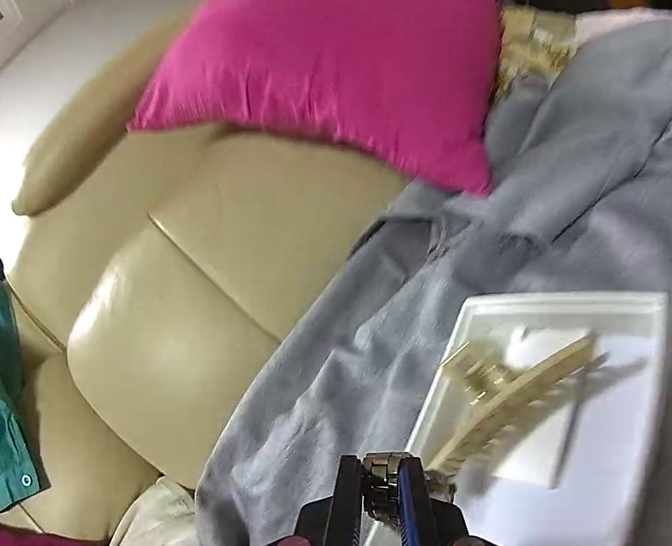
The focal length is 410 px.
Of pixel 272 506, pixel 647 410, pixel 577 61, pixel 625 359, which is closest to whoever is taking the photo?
pixel 647 410

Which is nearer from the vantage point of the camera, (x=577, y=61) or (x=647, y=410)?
(x=647, y=410)

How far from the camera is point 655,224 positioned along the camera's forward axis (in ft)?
0.829

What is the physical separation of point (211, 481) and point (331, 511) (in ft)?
1.145

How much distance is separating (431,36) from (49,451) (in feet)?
2.421

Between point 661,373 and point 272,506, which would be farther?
point 272,506

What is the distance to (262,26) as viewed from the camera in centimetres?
36.0

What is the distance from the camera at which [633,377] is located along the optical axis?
184mm

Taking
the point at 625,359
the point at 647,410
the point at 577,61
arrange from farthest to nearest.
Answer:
the point at 577,61
the point at 625,359
the point at 647,410

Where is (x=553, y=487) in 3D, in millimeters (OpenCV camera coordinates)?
(119, 112, 178)

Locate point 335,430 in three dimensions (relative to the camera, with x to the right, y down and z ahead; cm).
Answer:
(-0.1, 13.0, 32.5)

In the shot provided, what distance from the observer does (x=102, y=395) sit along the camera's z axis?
1.425 ft

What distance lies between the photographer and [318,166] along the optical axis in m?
0.441

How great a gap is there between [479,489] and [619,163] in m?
0.322

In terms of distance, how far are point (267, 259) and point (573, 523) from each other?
35.6cm

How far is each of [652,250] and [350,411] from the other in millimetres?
278

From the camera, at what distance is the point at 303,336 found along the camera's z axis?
39.3 centimetres

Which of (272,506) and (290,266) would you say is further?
(290,266)

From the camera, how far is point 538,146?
359 mm

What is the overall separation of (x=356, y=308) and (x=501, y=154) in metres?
0.211

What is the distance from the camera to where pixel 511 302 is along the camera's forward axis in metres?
0.243

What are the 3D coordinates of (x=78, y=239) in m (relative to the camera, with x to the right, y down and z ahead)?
(-0.362, -0.066, 0.500)

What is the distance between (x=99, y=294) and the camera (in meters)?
0.450
